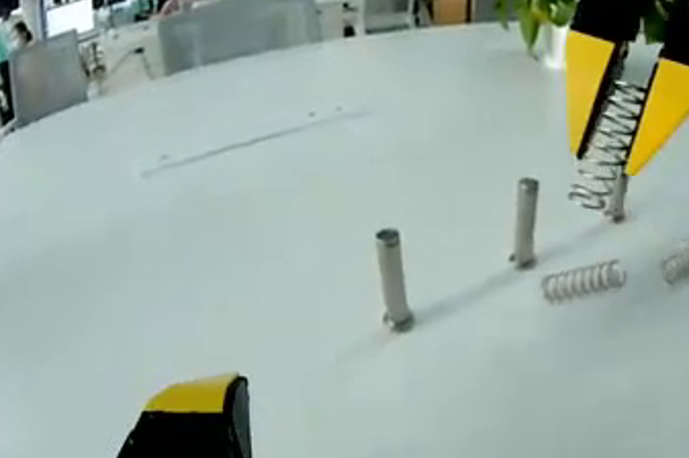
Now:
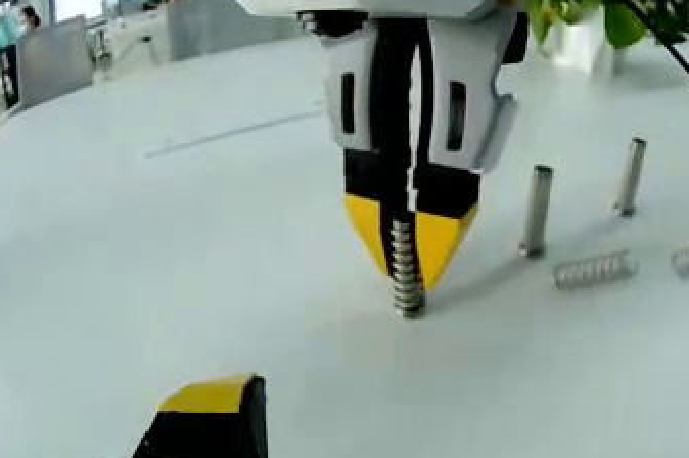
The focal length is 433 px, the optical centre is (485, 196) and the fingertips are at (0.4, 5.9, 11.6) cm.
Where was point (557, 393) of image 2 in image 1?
[546, 402]
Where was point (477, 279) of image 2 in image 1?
[465, 291]
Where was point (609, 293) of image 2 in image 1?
[598, 302]
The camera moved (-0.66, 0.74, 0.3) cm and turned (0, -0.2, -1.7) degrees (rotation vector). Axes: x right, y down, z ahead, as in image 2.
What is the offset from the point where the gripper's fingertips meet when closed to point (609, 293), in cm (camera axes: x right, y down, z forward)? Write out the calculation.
In image 1: (598, 302)
Lens distortion: small
With the camera's turn undone = (598, 302) rotated by (0, 0.2, 1.7) degrees = (596, 305)
Disparity in x = 596 - 609 = -13 px
Pixels from centre = 596 - 485 = 111 px
Depth = (focal length · move right - pixels from centre · move ahead) / disparity = (433 · (-0.66) - 111 · 0.3) / (-13) = (-285.78 - 33.3) / (-13) = -319.08 / (-13) = 24.5 cm
Right of the camera ≈ 7.4 cm
Down from the camera ≈ 5.7 cm
From the fingertips = (right, down, depth) - fingertips = (7.4, 5.7, 24.5) - (0.4, 5.9, 11.6) = (7.0, -0.2, 12.9) cm
Between the fingers? no
